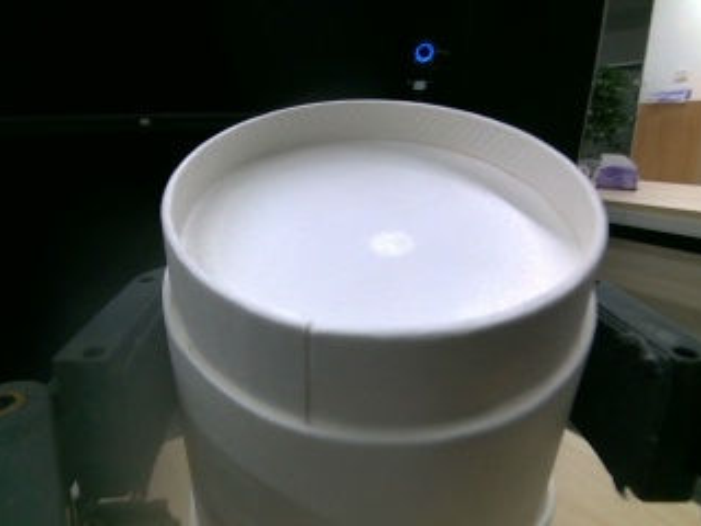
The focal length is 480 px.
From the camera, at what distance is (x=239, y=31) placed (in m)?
1.21

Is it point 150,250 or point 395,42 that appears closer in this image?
point 150,250

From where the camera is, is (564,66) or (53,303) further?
(564,66)

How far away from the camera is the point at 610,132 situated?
3.85 meters

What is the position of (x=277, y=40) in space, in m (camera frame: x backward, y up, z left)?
(-1.265, 0.598, 0.199)

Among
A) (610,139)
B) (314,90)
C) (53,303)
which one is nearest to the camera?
(53,303)

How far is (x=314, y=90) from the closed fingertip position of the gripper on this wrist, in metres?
1.36

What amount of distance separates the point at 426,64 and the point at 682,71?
3.33 metres

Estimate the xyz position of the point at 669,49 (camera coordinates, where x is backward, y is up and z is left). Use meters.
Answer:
(-3.838, 1.658, -2.462)

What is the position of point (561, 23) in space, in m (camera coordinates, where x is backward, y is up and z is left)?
(-1.437, 0.707, -0.619)

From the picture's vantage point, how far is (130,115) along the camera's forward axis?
3.667 ft

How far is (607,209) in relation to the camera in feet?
5.09

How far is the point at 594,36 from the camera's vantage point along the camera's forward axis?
57.04 inches

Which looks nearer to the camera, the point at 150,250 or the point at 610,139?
the point at 150,250

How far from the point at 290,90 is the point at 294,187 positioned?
4.391ft

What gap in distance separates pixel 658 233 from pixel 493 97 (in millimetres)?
634

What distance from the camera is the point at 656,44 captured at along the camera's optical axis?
391.5 cm

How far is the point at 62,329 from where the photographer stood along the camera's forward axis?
1160mm

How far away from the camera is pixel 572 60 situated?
146.5 centimetres

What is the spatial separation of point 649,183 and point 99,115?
1.97 metres

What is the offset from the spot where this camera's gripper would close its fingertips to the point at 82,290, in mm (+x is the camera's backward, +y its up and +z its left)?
(-1047, -63, 682)

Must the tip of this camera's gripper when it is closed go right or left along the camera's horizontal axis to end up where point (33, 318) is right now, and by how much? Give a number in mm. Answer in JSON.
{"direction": "left", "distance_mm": 782}

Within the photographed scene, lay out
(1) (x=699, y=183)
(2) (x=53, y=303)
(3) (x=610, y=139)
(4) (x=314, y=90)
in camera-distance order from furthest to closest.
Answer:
(3) (x=610, y=139) > (1) (x=699, y=183) > (4) (x=314, y=90) > (2) (x=53, y=303)

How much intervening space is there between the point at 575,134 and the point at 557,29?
1.036ft

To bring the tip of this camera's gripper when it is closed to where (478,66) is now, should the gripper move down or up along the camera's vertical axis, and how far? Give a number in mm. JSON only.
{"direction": "up", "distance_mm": 609}

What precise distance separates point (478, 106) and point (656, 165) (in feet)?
9.20

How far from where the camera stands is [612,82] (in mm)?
4018
